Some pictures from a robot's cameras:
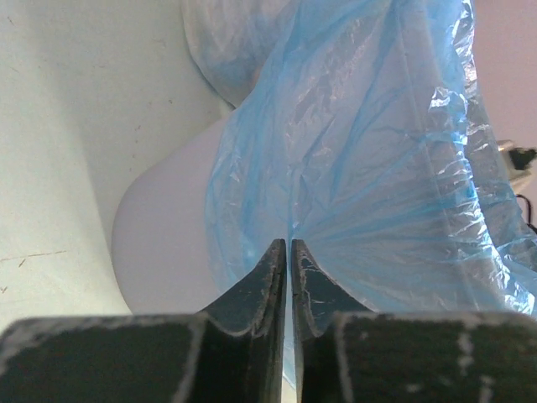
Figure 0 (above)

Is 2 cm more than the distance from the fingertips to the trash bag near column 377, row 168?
no
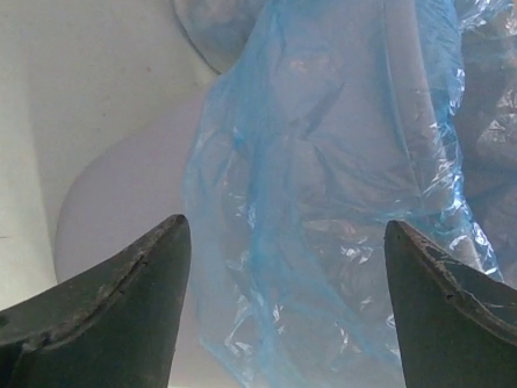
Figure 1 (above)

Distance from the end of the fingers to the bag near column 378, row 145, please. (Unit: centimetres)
4.6 cm
